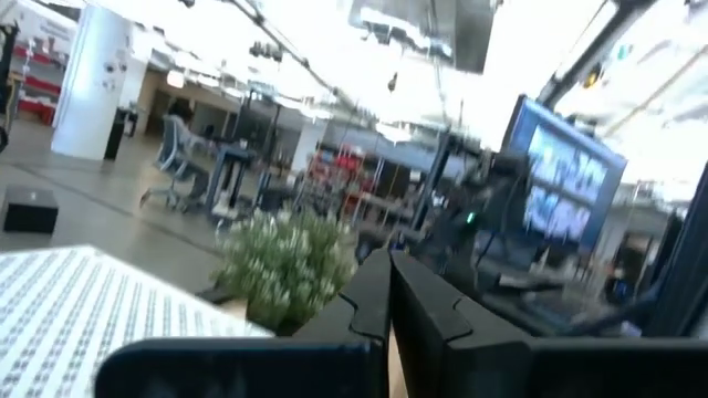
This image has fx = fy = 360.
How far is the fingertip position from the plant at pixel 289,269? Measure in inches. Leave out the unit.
13.3
